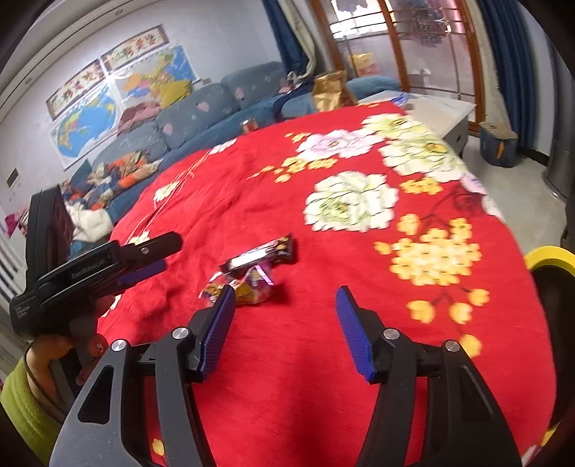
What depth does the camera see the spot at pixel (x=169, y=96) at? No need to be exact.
197 centimeters
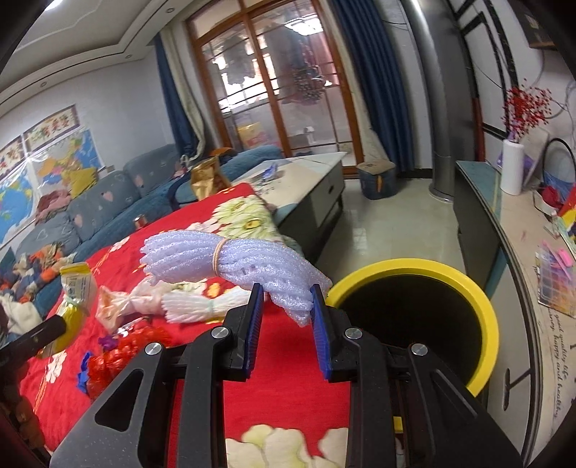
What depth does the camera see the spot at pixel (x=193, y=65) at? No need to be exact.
195 centimeters
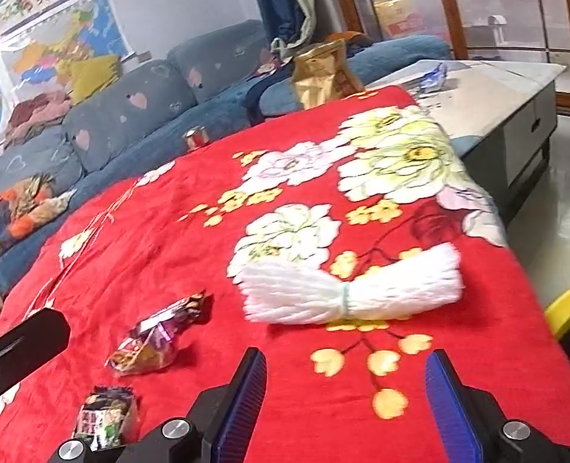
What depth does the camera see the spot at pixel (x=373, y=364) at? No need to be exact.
19 centimeters
